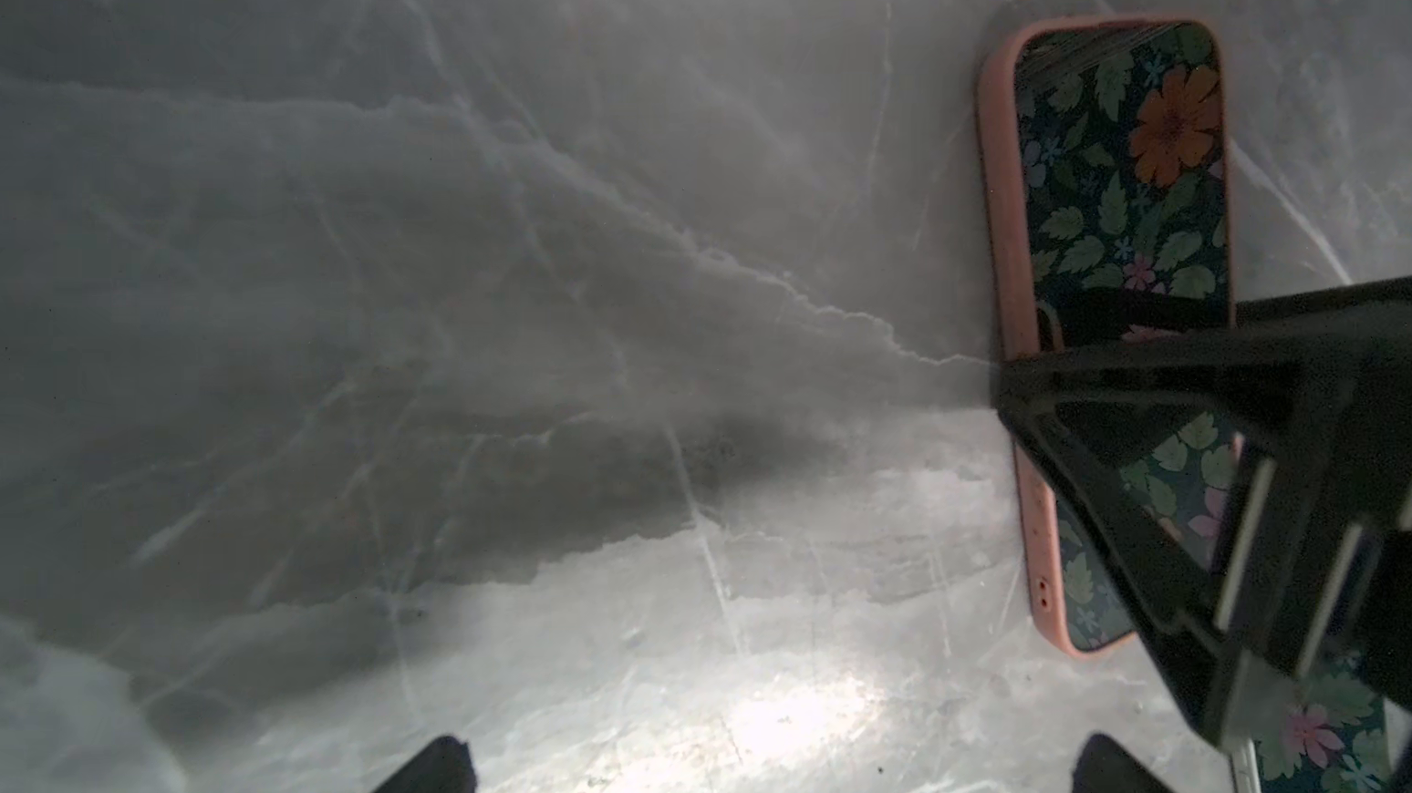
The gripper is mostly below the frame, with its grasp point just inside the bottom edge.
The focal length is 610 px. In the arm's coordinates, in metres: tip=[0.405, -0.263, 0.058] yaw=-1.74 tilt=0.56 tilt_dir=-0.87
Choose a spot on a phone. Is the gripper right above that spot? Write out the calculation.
Phone: at (1120, 182)
Going straight down, the gripper lands at: (696, 662)
Gap right in the image ~ 0.103 m
Gap up in the image ~ 0.104 m
Image right, in the arm's axes = (cos(yaw), sin(yaw)) = (cos(-1.74), sin(-1.74)) = (-0.168, -0.986)
Image up, in the arm's axes = (-sin(yaw), cos(yaw)) = (0.986, -0.168)
Move = gap right * image right + gap up * image up = 0.103 * (-0.168, -0.986) + 0.104 * (0.986, -0.168) = (0.085, -0.119) m
Goal = tip + move = (0.405, -0.263) + (0.085, -0.119) = (0.490, -0.382) m
Distance to move = sqrt(0.085**2 + (-0.119)**2) = 0.146 m
Lined up (within 0.02 m)? 0.146 >= 0.02, so no
